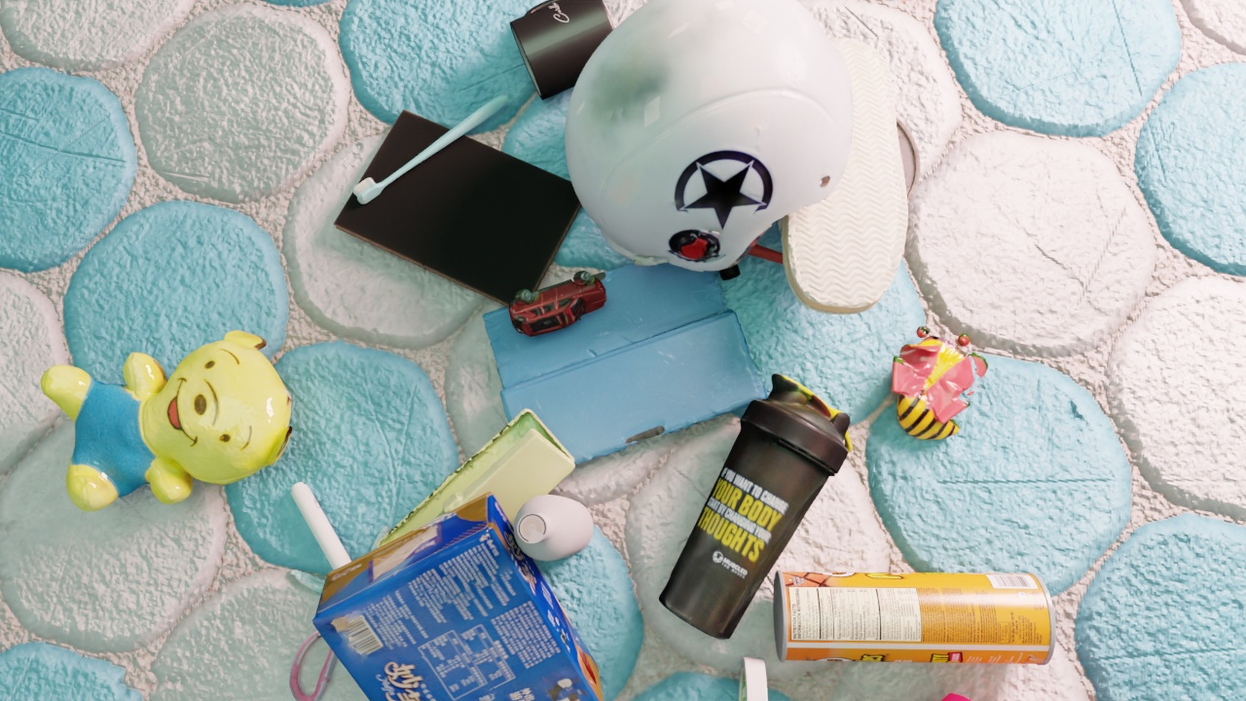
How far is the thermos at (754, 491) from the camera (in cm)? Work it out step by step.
Opposite edges: (816, 395), (676, 616)
Real size across the line of sight ≈ 22.6 cm
Size in the image = √((816 - 676)² + (616 - 395)²) = 262 px
Focal length ≈ 890 px
Distance = focal length · real size / size in the image = 890 · 22.6 / 262 = 76.8 cm
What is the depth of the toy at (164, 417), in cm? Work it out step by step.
Opposite edges: (74, 444), (291, 401)
Real size across the line of sight ≈ 20.4 cm
Size in the image = √((291 - 74)² + (444 - 401)²) = 221 px
Distance = focal length · real size / size in the image = 890 · 20.4 / 221 = 82.2 cm
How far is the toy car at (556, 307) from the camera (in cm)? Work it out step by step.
Opposite edges: (511, 320), (605, 288)
Real size across the line of sight ≈ 9.2 cm
Size in the image = √((605 - 511)² + (320 - 288)²) = 99 px
Distance = focal length · real size / size in the image = 890 · 9.2 / 99 = 82.7 cm
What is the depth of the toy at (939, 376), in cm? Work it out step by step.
Opposite edges: (925, 327), (925, 439)
Real size across the line of sight ≈ 10.1 cm
Size in the image = 439 - 327 = 112 px
Distance = focal length · real size / size in the image = 890 · 10.1 / 112 = 80.3 cm
